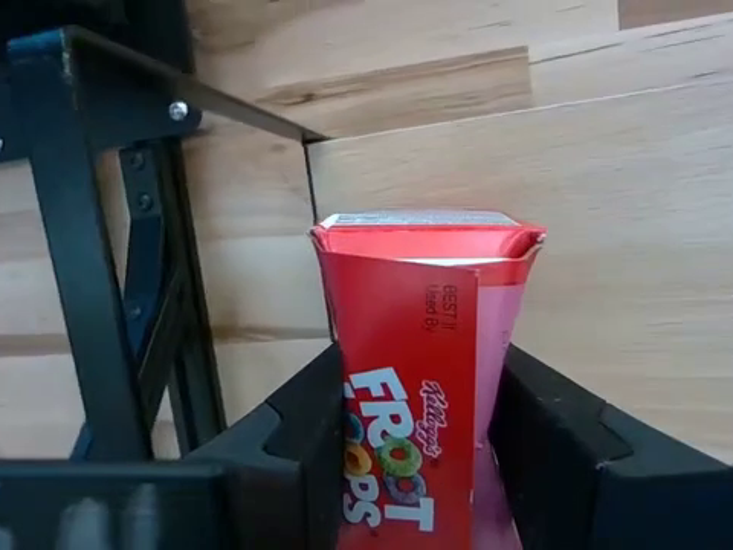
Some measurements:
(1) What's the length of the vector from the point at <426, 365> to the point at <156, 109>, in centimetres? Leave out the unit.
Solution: 21.9
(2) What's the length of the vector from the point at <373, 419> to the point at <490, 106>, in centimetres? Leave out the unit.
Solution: 19.4
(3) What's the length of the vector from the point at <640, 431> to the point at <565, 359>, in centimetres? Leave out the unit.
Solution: 14.6
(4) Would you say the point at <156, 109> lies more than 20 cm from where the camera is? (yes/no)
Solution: yes
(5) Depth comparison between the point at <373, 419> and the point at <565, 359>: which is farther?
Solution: point at <565, 359>
